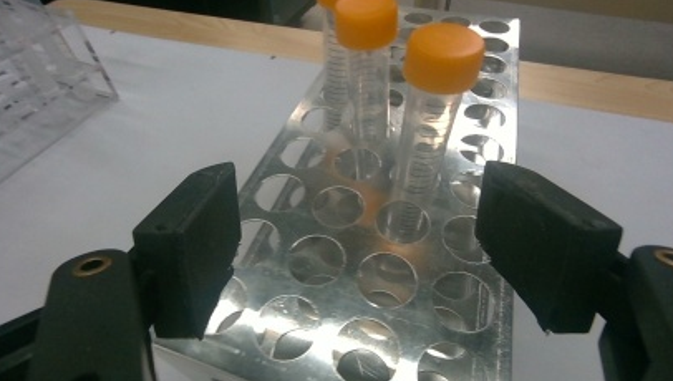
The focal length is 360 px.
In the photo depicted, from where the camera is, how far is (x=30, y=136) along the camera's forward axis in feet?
0.842

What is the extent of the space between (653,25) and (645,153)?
223.9cm

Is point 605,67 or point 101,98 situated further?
point 605,67

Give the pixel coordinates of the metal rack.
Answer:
(314,264)

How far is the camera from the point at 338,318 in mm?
105

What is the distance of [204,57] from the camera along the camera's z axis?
0.353 meters

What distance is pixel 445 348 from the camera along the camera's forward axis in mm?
99

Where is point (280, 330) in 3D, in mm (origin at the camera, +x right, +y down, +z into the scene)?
(-16, 40, 104)

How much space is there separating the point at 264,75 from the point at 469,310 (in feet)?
0.929

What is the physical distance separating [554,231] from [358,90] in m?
0.085

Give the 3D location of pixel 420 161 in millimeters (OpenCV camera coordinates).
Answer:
(29, -10, 125)

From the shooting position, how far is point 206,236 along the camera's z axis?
7.8 centimetres

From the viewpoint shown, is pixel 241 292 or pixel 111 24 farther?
pixel 111 24

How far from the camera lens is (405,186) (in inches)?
5.36

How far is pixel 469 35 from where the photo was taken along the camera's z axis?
3.90 inches

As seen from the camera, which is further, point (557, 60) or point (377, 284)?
point (557, 60)

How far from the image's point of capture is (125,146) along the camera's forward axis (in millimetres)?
269

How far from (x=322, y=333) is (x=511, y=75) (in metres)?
0.164
